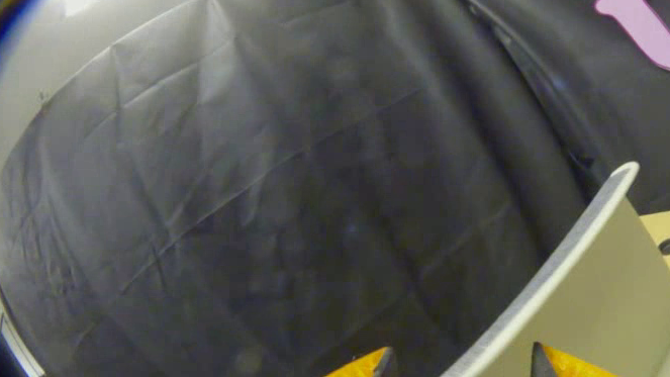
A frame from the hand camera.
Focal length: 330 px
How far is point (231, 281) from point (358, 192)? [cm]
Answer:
32.4 centimeters
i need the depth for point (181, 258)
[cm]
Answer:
60.8 centimeters
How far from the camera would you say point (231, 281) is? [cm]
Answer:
60.9 centimeters
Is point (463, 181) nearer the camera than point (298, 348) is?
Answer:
nope
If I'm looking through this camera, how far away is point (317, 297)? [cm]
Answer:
61.5 centimeters
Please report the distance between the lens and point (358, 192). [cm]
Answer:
66.7 centimeters
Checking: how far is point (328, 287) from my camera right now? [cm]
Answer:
62.1 centimeters
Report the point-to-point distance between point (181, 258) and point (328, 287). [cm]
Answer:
31.3 centimeters
